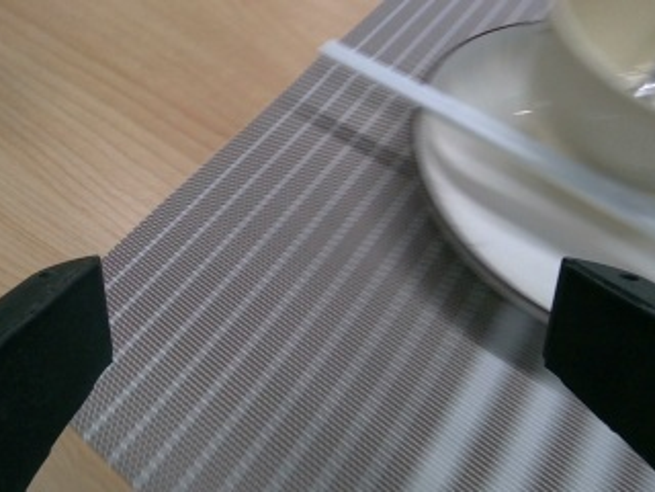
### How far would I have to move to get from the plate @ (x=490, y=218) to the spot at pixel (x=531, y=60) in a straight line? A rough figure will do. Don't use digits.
ten centimetres

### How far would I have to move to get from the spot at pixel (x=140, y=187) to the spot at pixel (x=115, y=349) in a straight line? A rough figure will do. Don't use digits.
eight centimetres

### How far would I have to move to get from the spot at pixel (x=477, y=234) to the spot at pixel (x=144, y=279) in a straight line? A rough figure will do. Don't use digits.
fifteen centimetres

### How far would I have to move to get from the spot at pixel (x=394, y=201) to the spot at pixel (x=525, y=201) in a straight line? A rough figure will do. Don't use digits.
six centimetres

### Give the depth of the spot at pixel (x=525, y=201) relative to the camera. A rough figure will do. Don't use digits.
twenty-two centimetres

